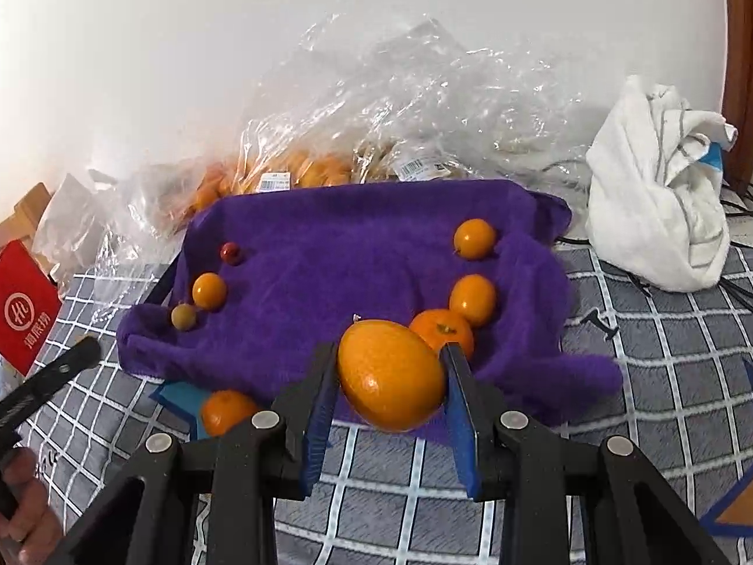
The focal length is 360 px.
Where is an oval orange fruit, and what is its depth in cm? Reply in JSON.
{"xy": [393, 381], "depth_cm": 9.9}
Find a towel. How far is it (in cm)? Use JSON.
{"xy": [329, 255], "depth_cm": 32.7}
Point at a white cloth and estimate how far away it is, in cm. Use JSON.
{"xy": [655, 220], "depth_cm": 19.7}
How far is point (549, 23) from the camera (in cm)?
32.6
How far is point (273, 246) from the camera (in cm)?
35.5
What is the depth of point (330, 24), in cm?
37.0
